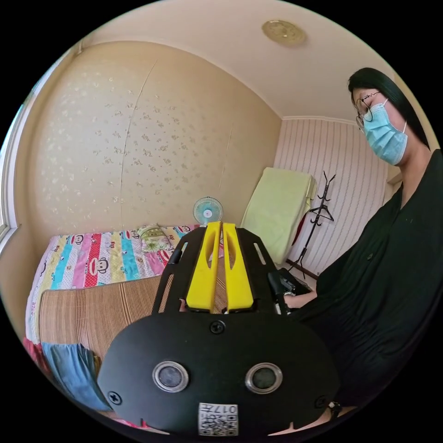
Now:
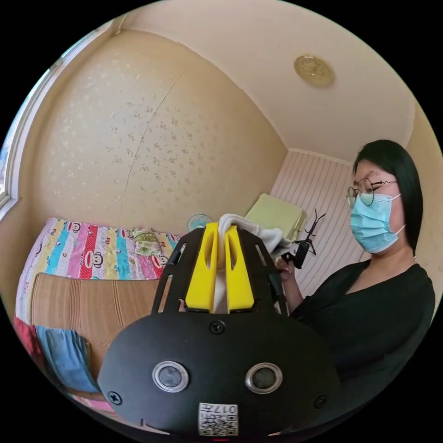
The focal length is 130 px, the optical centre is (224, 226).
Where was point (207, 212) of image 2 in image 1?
[212, 194]
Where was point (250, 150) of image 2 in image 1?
[243, 124]
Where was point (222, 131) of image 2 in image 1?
[209, 109]
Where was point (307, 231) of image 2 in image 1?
[320, 197]
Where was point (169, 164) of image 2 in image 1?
[161, 152]
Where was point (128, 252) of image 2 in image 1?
[134, 251]
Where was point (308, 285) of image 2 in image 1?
[331, 254]
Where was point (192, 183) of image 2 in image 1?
[189, 168]
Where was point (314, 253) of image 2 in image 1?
[332, 219]
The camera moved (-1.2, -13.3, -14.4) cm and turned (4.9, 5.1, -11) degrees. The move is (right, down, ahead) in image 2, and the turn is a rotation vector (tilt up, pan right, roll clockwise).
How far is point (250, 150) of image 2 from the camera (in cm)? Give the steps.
In image 1: (243, 124)
Lens distortion: too large to triangulate
Estimated depth ≈ 231.2 cm
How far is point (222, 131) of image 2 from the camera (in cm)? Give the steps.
In image 1: (209, 109)
Lens distortion: too large to triangulate
Estimated depth ≈ 179.0 cm
